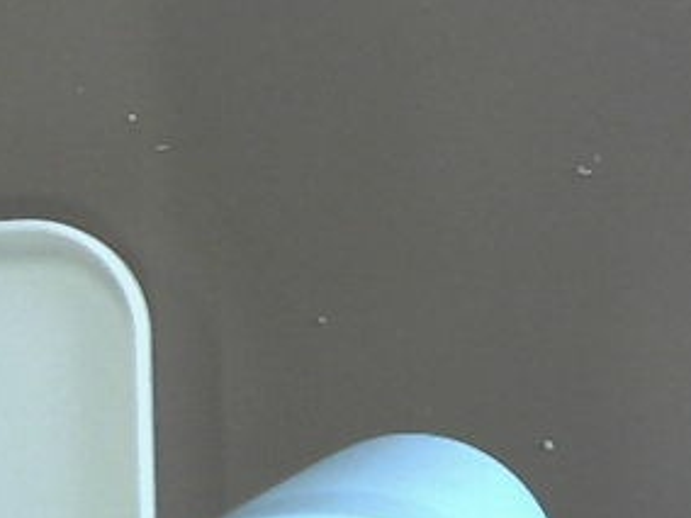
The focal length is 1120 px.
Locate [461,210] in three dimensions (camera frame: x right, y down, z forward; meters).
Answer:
(0.033, -0.014, 0.319)

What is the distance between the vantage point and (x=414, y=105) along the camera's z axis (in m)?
0.32

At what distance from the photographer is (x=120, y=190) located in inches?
13.56

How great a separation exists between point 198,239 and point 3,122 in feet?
0.23

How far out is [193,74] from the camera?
1.110 feet

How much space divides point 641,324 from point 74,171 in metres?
0.17

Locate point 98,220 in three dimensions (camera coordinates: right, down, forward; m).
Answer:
(-0.072, -0.012, 0.346)

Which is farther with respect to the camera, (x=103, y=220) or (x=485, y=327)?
(x=103, y=220)

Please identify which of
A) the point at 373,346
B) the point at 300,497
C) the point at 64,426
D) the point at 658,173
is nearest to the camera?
the point at 300,497

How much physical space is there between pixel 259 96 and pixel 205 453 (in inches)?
4.11

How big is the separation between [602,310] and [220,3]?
143mm

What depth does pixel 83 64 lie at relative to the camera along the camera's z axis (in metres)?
0.35

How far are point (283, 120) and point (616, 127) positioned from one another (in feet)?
0.32

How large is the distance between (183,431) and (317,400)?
0.04 m

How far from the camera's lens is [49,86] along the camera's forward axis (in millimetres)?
349

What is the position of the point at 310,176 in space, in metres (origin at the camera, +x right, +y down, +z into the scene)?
(-0.010, -0.024, 0.330)

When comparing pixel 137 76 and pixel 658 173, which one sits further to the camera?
pixel 137 76

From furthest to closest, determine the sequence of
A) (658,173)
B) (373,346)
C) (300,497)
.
(373,346) > (658,173) > (300,497)

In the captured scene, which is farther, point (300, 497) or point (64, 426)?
point (64, 426)

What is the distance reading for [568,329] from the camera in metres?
0.31

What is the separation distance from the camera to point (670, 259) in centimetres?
30.5

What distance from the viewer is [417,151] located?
322 mm

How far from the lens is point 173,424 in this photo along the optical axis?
13.43 inches
